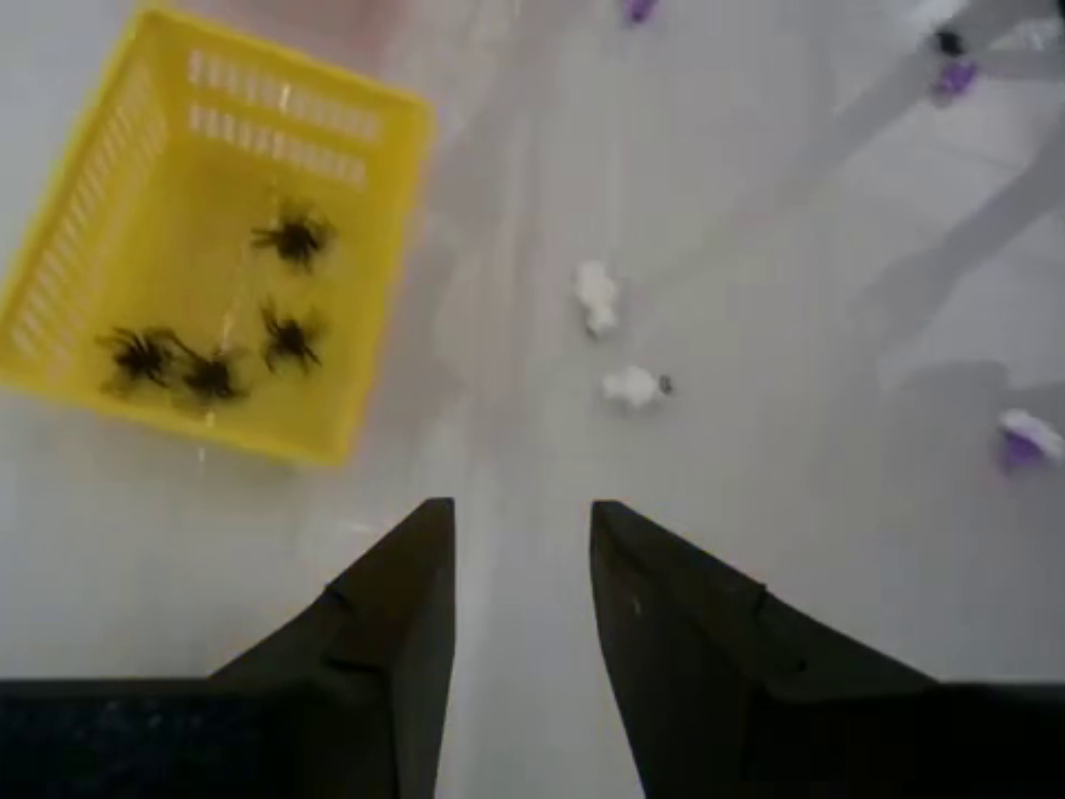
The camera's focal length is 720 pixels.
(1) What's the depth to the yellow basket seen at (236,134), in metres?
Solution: approx. 0.298 m
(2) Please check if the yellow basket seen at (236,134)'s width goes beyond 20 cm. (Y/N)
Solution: N
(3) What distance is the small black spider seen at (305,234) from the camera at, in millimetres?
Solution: approx. 302 mm
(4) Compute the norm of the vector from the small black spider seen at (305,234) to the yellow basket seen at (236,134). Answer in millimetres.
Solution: approx. 50 mm
